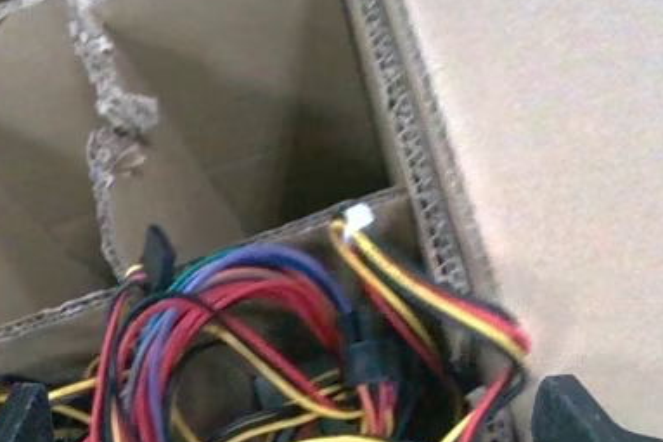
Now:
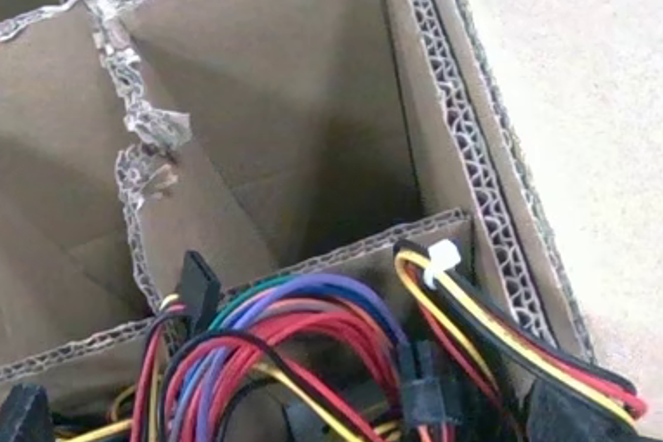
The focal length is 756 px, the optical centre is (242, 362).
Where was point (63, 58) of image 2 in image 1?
[40, 45]
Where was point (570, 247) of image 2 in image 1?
[491, 222]
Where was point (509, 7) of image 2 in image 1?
[445, 2]
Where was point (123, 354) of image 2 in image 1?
[93, 321]
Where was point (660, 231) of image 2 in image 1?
[573, 208]
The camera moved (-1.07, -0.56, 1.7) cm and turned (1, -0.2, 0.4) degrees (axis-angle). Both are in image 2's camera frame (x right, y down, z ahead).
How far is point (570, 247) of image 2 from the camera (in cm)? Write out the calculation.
Match in image 1: (491, 222)
Lens distortion: small
With the camera's turn undone = (491, 222) rotated by (-1, 0.2, -0.4) degrees = (492, 234)
Shift in x = 492 - 570 = -78 px
Pixels from centre = 492 - 242 = 250 px
Depth = (focal length * move right - pixels from centre * move ahead) / shift = (756 * (-1.07) - 250 * 1.7) / (-78) = (-808.92 - 425) / (-78) = -1233.92 / (-78) = 15.8 cm
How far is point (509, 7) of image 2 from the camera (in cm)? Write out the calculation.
Match in image 1: (445, 2)
Lens distortion: small
With the camera's turn undone = (445, 2) rotated by (-1, 0.2, -0.4) degrees = (444, 16)
Shift in x = 444 - 509 = -65 px
Pixels from centre = 444 - 242 = 202 px
Depth = (focal length * move right - pixels from centre * move ahead) / shift = (756 * (-1.07) - 202 * 1.7) / (-65) = (-808.92 - 343.4) / (-65) = -1152.32 / (-65) = 17.7 cm
